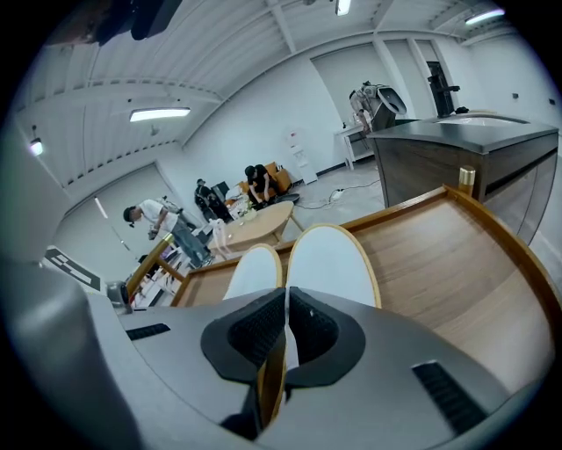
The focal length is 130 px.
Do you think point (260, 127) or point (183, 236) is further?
point (260, 127)

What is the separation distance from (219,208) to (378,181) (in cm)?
362.8

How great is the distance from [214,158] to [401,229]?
4103 mm

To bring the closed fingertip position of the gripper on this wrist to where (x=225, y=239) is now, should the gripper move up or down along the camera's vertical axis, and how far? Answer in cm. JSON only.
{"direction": "down", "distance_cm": 6.9}

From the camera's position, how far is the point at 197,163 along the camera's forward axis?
3.289 meters

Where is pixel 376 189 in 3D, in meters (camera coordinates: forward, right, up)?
(1.432, 1.089, 0.436)

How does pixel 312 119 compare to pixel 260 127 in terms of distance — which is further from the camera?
pixel 260 127

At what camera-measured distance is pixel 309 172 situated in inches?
105.78

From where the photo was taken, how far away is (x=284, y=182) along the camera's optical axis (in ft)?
9.170

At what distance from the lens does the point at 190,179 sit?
124.11 inches

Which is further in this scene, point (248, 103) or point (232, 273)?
point (248, 103)

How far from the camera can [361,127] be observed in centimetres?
186.1

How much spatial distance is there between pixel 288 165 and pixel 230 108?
197.9 cm

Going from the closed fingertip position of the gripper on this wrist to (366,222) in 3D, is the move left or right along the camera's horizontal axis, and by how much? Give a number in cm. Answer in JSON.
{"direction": "right", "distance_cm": 12.2}

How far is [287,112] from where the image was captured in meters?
2.293

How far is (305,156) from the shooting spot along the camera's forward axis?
251.9cm

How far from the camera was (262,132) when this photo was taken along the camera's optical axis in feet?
8.618

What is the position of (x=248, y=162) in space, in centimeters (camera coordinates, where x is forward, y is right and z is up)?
(308.8, -96.4, 157.3)

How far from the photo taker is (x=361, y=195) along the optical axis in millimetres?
1487

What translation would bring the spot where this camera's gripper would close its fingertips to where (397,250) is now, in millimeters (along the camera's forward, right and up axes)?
(26, 139, 23)

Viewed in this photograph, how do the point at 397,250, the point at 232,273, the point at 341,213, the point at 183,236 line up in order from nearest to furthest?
the point at 397,250, the point at 232,273, the point at 341,213, the point at 183,236

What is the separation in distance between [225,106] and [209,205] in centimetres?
248.3

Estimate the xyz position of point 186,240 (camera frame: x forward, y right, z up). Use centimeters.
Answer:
(174.5, -153.9, -23.7)

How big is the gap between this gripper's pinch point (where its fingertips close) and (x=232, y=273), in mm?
195

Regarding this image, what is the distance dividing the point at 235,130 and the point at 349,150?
8.513ft

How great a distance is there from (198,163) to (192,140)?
0.707 metres

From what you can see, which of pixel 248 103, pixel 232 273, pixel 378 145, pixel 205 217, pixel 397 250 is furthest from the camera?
pixel 205 217
